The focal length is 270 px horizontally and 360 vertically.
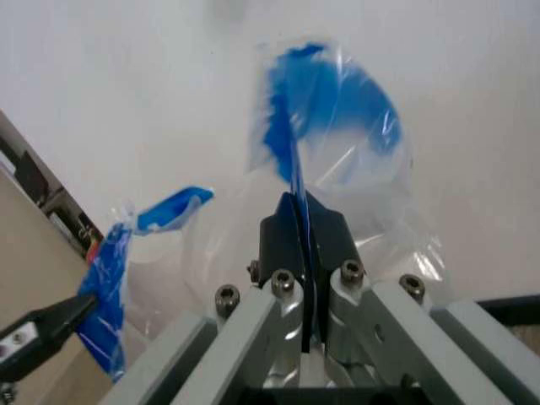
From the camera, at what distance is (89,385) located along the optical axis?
1.33 meters

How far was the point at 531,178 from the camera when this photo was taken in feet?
1.19

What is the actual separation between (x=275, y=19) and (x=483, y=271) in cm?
45.2

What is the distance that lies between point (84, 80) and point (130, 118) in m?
0.11

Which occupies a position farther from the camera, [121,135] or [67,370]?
[67,370]

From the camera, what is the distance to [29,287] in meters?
1.69

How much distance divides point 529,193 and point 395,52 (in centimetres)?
23.9

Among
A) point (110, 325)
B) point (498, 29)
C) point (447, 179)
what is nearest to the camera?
point (110, 325)

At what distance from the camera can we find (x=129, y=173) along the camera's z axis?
2.220 ft

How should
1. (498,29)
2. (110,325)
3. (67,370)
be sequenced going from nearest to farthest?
(110,325) → (498,29) → (67,370)

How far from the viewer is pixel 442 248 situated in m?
0.46

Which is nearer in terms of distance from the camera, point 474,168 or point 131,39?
point 474,168

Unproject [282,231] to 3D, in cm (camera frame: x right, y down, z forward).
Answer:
(0.6, 0.8, 11.0)

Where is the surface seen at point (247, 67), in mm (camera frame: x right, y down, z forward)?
(-32, -164, 435)

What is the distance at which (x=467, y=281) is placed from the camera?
1.545ft

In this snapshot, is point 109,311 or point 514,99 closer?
point 109,311

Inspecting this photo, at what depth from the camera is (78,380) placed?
56.52 inches

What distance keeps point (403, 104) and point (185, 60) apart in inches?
13.91

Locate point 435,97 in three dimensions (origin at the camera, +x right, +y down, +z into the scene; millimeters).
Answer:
(223, -106, 359)

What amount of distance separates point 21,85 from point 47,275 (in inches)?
56.76

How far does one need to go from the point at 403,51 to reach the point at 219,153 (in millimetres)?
338

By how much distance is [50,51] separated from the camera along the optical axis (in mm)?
576

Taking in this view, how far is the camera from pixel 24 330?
0.593 feet
